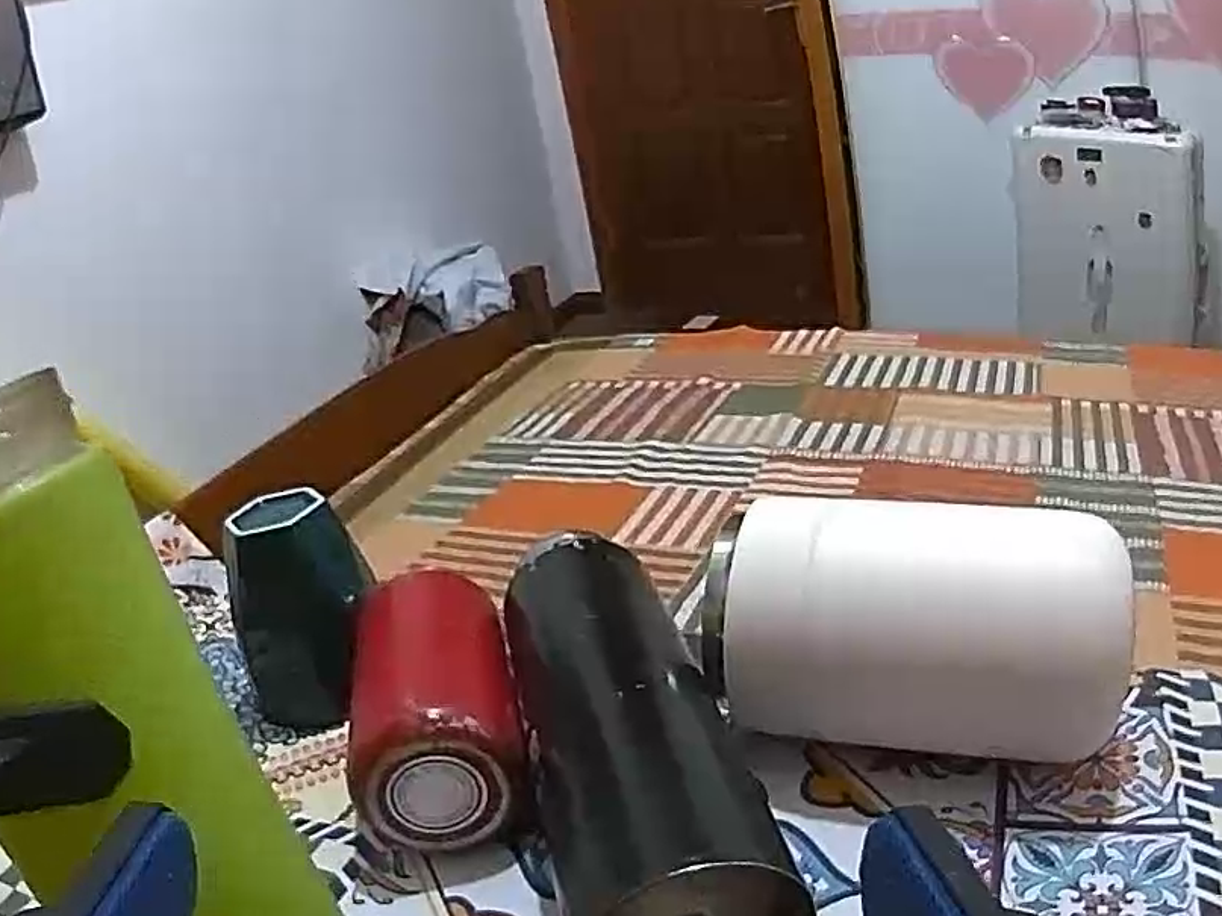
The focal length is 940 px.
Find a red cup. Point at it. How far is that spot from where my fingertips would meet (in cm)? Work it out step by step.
Where the fingertips would meet: pixel (530, 835), depth ≈ 12.9 cm
Red cup: pixel (436, 736), depth ≈ 28.5 cm
Ahead = object depth - fingertip depth = 28.5 - 12.9 = 15.6 cm
Right of the fingertips ≈ -2.7 cm
Down from the fingertips ≈ 1.3 cm
Distance = √(ahead² + right² + down²) = √(15.6² + (-2.7)² + 1.3²) = 15.9 cm
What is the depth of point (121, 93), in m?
1.410
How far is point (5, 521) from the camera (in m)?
0.139
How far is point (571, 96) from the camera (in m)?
2.650
